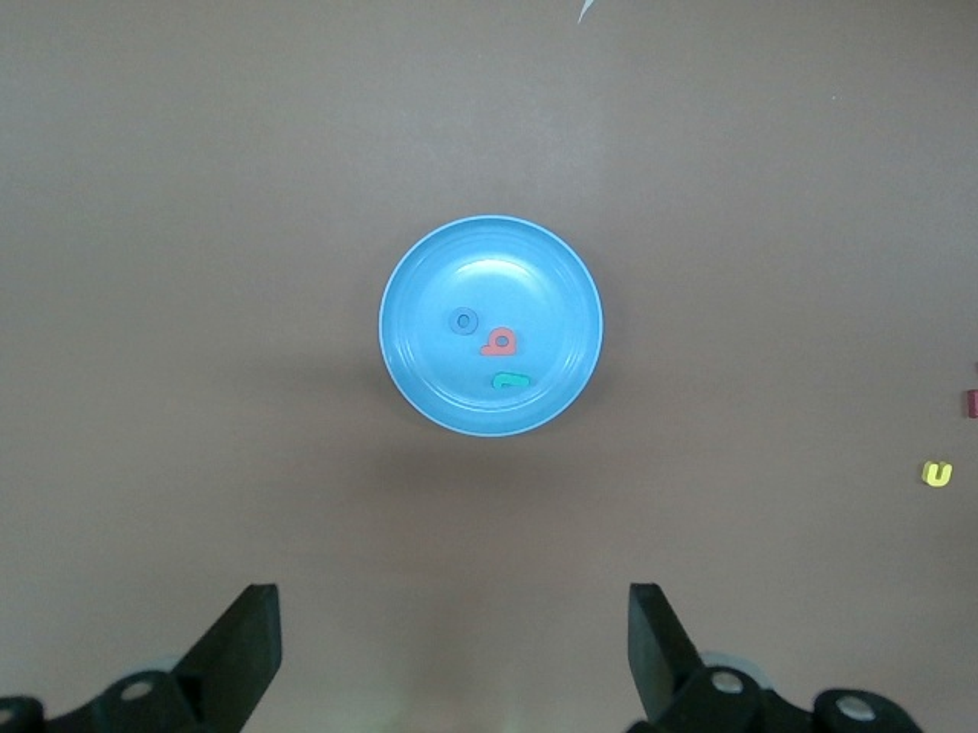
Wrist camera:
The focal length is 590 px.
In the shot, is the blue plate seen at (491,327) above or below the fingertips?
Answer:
above
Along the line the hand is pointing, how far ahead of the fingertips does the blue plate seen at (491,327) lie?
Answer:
387 mm
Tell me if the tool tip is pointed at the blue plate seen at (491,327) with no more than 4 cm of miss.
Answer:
no
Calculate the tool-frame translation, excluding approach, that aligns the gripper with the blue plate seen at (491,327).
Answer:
7 mm right / 70 mm up
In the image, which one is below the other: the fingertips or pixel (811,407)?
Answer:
the fingertips
